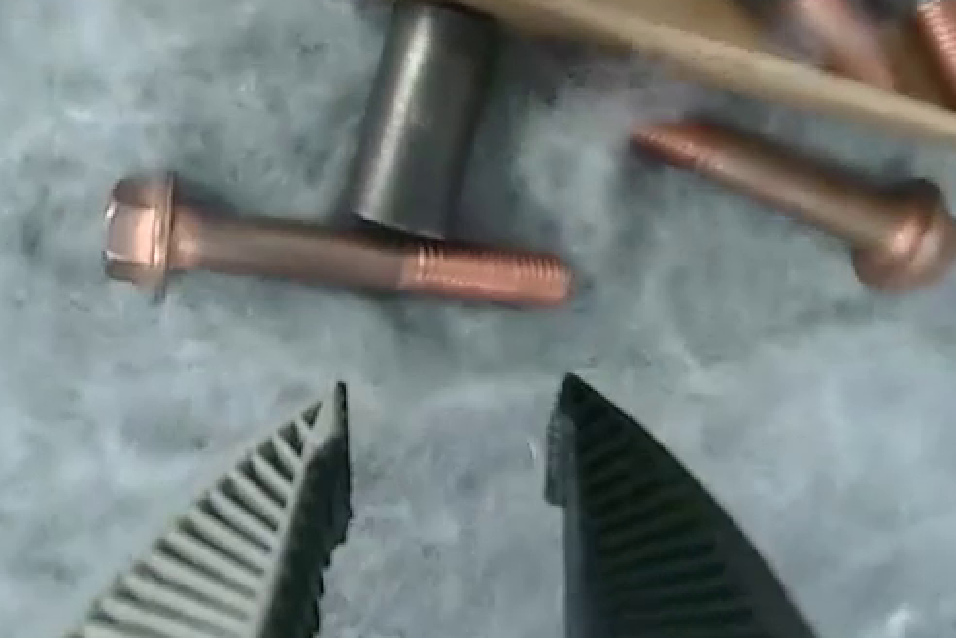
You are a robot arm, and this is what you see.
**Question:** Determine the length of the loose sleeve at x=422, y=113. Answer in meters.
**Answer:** 0.034 m

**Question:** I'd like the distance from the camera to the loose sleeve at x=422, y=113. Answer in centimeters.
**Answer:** 12.9 cm

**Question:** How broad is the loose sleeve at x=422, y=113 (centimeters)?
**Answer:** 1.7 cm

